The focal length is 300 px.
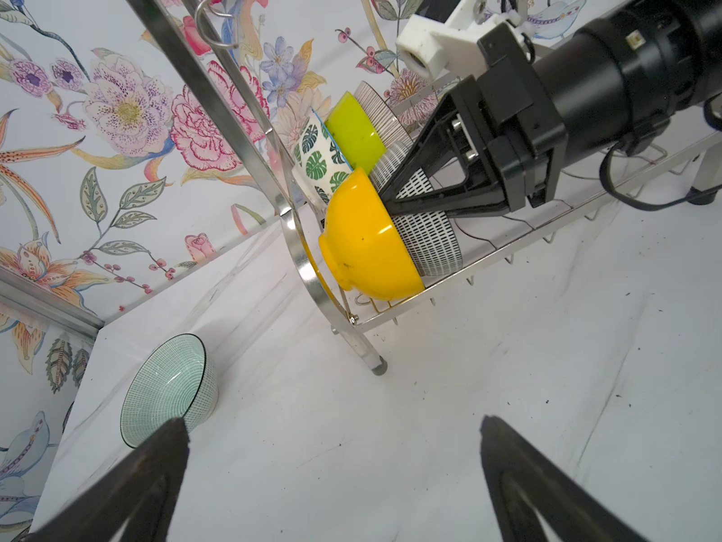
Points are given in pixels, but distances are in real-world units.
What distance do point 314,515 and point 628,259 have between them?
0.33 meters

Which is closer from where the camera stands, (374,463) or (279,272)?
(374,463)

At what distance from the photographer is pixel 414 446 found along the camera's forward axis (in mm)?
255

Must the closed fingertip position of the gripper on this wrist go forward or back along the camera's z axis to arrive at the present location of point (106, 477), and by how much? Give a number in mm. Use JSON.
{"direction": "back", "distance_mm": 30}

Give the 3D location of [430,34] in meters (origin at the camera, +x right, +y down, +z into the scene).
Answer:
(0.044, -0.143, 0.198)

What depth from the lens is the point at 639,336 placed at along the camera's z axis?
0.25 meters

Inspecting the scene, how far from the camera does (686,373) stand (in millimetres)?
226

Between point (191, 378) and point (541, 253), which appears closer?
point (541, 253)

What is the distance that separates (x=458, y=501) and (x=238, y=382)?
0.25m

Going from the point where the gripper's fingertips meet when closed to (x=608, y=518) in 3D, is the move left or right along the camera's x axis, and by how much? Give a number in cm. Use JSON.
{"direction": "right", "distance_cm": 5.7}

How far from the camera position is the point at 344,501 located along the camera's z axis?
251mm

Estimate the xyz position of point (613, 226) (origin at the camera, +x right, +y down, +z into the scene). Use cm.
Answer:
(22.8, -3.8, 29.9)

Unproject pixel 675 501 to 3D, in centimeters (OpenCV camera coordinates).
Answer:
(18.0, 12.4, 19.6)

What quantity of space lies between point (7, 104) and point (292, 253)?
1.507ft

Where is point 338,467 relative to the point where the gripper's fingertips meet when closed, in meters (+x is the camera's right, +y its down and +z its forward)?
(-0.011, 0.110, 0.172)

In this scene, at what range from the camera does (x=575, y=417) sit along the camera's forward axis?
233 millimetres

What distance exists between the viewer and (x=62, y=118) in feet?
1.22

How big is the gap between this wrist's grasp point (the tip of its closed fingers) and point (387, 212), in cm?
14.9

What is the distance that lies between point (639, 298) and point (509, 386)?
0.393 ft

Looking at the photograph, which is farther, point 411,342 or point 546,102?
point 411,342

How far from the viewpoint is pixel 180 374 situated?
364 millimetres

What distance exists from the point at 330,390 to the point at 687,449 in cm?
25.0

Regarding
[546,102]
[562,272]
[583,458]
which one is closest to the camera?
[546,102]

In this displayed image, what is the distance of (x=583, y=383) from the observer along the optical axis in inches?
9.51

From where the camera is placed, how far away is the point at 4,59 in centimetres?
31.8

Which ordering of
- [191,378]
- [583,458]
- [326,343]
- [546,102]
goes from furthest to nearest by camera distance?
[191,378], [326,343], [583,458], [546,102]

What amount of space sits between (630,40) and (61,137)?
1.939ft
